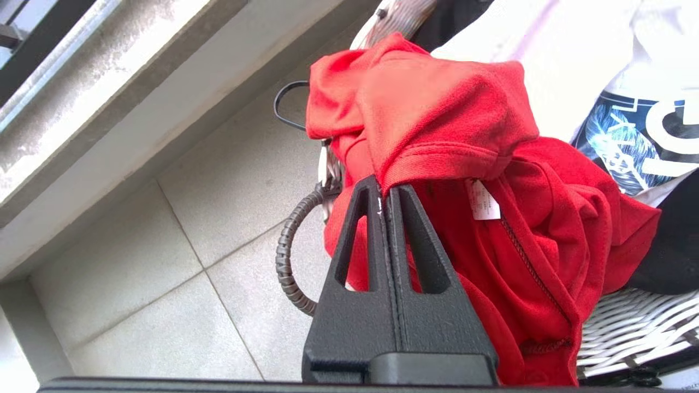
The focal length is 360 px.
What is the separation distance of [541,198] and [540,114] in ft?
0.283

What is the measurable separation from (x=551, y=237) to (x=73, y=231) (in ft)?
3.362

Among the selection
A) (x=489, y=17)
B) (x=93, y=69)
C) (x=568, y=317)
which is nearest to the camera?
(x=568, y=317)

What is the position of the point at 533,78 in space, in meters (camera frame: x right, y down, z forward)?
(0.144, -0.093, 0.270)

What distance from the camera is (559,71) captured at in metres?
0.254

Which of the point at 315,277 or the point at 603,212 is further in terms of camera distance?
the point at 315,277

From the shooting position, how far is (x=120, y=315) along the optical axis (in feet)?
3.051

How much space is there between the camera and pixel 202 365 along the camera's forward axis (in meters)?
0.871

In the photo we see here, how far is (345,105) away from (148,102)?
0.420 m

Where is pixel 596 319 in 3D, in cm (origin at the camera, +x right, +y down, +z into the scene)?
(22.7, 10.9, 31.7)

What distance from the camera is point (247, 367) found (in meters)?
0.827

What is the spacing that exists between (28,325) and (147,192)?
1.881ft

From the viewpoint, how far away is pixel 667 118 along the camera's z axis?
0.246 m

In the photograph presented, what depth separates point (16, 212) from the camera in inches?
24.35

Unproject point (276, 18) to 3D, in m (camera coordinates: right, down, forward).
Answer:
(-0.097, -0.251, 0.494)

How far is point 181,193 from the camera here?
0.805 m

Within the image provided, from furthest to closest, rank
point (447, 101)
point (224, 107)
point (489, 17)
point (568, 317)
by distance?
1. point (224, 107)
2. point (489, 17)
3. point (568, 317)
4. point (447, 101)

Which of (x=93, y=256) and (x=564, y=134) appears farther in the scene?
(x=93, y=256)

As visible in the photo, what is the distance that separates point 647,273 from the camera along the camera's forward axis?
269 mm

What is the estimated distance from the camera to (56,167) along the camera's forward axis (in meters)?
0.551

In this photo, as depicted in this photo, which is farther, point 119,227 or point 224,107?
point 119,227

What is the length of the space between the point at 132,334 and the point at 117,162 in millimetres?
527

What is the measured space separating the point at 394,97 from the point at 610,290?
0.842 feet
